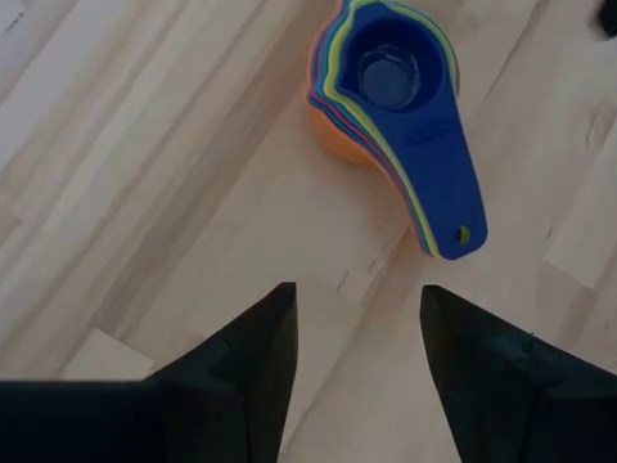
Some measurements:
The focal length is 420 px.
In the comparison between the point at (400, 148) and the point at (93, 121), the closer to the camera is the point at (400, 148).
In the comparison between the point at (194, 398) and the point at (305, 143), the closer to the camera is the point at (194, 398).
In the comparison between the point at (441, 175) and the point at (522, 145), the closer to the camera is the point at (441, 175).
